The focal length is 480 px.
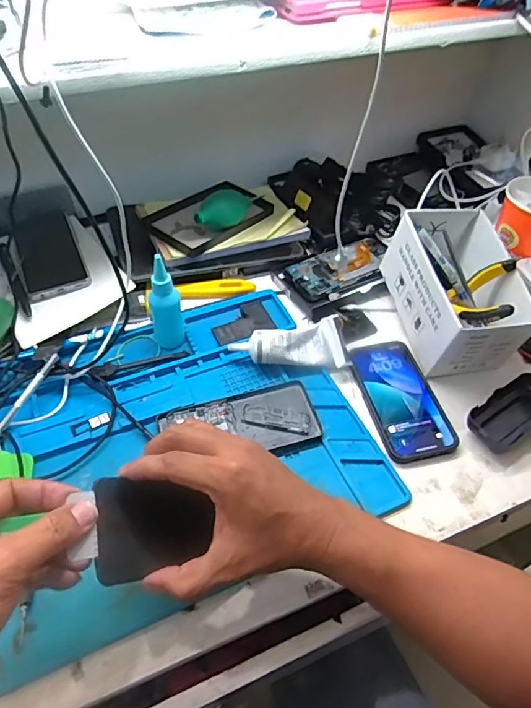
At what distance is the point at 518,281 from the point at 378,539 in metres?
0.339

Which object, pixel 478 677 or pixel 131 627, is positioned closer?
pixel 478 677

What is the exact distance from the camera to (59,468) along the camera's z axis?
0.474m

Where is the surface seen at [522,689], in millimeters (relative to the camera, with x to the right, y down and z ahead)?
(176, 230, 332)

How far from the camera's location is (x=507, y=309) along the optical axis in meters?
0.497

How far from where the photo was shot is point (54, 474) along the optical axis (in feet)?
1.541

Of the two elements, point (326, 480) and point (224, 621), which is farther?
point (326, 480)

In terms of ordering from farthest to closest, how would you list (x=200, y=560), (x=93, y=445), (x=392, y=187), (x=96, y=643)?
(x=392, y=187) → (x=93, y=445) → (x=96, y=643) → (x=200, y=560)

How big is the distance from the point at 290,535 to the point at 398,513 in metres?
0.157

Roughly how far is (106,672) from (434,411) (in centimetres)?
38.6

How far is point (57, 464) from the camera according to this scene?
0.476 m

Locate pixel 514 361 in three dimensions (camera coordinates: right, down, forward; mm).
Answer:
(300, 9, 583)

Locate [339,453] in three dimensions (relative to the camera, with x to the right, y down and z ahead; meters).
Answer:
(0.075, 0.101, 0.492)

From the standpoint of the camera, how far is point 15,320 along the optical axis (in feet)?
1.883

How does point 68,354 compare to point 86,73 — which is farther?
point 68,354

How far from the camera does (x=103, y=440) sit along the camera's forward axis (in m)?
0.497

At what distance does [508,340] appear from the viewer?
0.518m

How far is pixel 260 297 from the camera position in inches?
25.03

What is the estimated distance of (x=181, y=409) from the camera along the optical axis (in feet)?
1.702

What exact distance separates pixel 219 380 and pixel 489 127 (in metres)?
0.696

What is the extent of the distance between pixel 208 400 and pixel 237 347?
70 mm

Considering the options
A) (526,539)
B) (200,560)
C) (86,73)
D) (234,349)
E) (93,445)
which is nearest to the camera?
(200,560)

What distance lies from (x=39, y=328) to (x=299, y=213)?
1.291 feet
